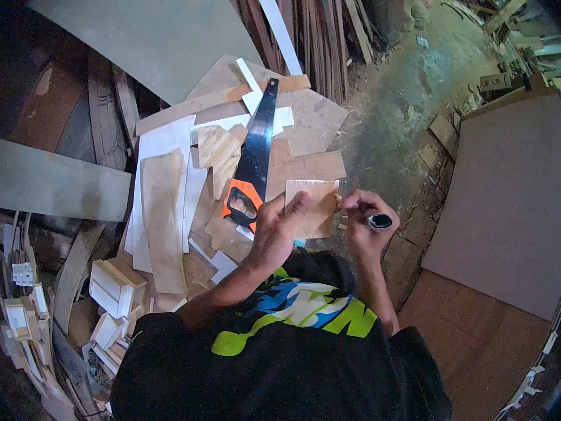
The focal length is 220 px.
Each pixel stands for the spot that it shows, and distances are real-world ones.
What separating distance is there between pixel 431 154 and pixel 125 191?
76.57 inches

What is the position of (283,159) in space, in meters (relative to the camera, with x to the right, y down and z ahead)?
(0.009, -0.155, 0.649)

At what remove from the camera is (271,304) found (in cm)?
31.7

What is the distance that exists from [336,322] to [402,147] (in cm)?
149.3

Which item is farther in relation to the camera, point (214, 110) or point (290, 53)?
point (290, 53)

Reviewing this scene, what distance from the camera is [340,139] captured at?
4.584 ft

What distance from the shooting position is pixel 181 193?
2.109 ft

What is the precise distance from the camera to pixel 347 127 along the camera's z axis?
139.2 cm

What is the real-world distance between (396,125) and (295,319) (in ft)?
5.205

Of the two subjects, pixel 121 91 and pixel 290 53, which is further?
pixel 290 53

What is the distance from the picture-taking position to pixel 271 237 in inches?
10.40

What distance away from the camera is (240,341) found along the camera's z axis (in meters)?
0.212

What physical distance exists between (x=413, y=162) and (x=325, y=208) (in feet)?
4.750

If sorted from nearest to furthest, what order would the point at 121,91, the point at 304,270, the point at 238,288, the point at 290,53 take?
the point at 238,288
the point at 304,270
the point at 121,91
the point at 290,53

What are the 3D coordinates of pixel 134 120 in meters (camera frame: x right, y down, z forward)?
(-0.556, -0.346, 0.629)

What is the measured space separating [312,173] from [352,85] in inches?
46.31

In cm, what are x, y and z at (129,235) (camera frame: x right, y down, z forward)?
(-55.2, 9.1, 64.5)

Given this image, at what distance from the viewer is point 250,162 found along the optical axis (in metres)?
0.647

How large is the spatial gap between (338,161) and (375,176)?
0.890m

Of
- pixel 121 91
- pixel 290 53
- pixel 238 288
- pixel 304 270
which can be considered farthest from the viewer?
pixel 290 53

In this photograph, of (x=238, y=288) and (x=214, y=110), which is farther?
(x=214, y=110)

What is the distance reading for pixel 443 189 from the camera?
1302mm

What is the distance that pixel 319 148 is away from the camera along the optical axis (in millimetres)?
659
